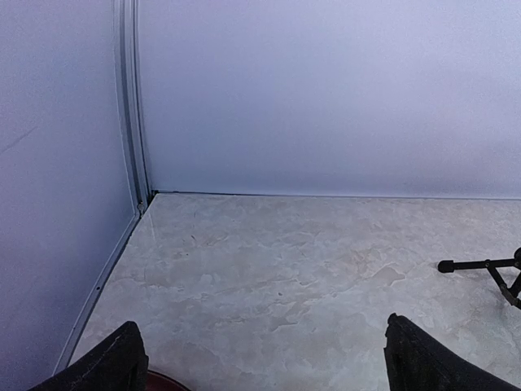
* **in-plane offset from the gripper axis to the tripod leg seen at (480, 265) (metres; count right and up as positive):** (0.265, -0.107)
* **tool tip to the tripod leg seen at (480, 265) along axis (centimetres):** 14.3
